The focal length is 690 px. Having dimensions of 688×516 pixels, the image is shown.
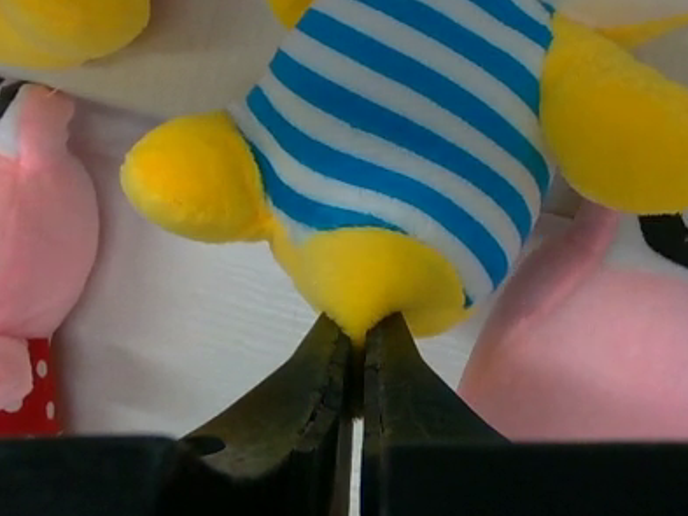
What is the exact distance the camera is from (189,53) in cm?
24.1

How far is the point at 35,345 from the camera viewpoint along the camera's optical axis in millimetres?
289

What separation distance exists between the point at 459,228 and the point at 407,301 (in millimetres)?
17

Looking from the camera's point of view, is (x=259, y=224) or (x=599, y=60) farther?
(x=259, y=224)

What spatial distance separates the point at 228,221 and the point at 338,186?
0.028m

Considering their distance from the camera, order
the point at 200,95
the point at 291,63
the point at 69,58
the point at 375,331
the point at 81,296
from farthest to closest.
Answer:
the point at 81,296
the point at 200,95
the point at 69,58
the point at 291,63
the point at 375,331

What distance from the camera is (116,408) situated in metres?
0.318

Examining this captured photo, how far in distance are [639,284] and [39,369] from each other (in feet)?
0.773

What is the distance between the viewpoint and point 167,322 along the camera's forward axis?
1.025 ft

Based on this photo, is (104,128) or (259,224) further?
(104,128)

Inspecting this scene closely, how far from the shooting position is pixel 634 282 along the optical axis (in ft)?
0.534

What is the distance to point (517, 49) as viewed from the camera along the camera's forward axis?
135mm

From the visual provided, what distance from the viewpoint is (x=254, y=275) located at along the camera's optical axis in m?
0.301

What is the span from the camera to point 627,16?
0.445 ft

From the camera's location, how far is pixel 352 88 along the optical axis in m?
0.137

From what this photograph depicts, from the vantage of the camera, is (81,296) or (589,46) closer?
(589,46)

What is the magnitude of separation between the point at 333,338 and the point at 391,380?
22mm

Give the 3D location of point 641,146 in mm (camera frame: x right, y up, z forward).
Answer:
(55, 21, 124)

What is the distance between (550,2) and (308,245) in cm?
7.0

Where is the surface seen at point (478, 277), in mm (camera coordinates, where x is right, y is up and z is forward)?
(26, -4, 134)

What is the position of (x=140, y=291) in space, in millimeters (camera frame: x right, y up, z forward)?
(-91, -15, 317)

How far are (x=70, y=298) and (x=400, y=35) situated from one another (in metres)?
0.210

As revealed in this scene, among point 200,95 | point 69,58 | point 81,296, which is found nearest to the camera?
point 69,58
